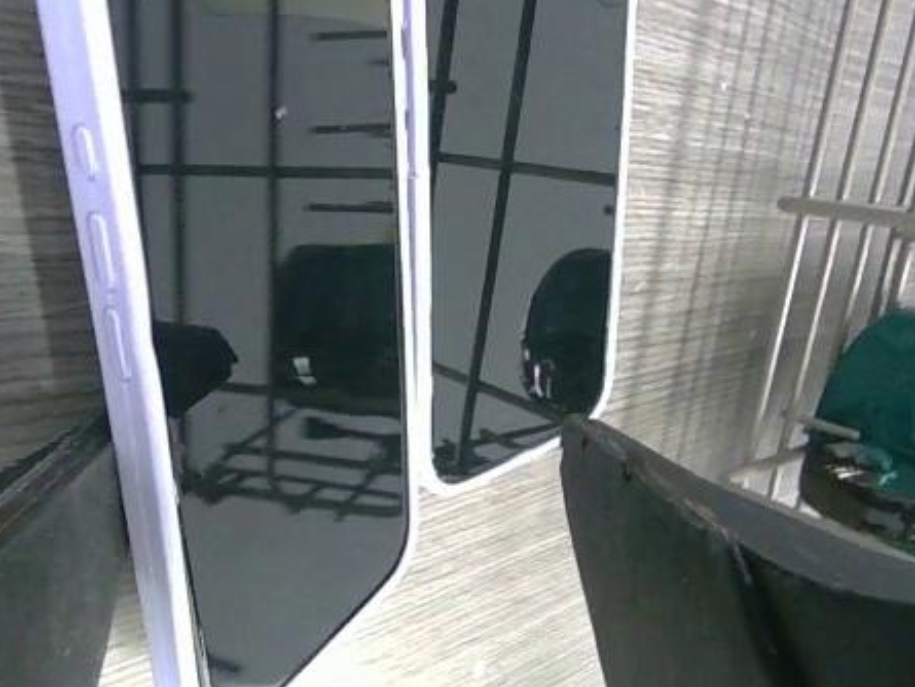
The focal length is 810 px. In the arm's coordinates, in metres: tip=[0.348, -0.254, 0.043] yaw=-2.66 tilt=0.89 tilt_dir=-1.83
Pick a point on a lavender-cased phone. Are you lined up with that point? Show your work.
Lavender-cased phone: pixel (253, 307)
Spot straight below the gripper: (316, 414)
Gap right in the picture ~ -0.014 m
Gap up in the picture ~ 0.023 m
Picture right, in the arm's axes = (cos(yaw), sin(yaw)) = (cos(-2.66), sin(-2.66)) = (-0.886, -0.463)
Picture up, in the arm's axes = (-sin(yaw), cos(yaw)) = (0.463, -0.886)
Move = gap right * picture right + gap up * picture up = -0.014 * (-0.886, -0.463) + 0.023 * (0.463, -0.886) = (0.023, -0.014) m
Goal = tip + move = (0.348, -0.254) + (0.023, -0.014) = (0.371, -0.268) m
Distance to move = sqrt(0.023**2 + (-0.014)**2) = 0.027 m
Lined up (within 0.02 m)? 0.027 >= 0.02, so no
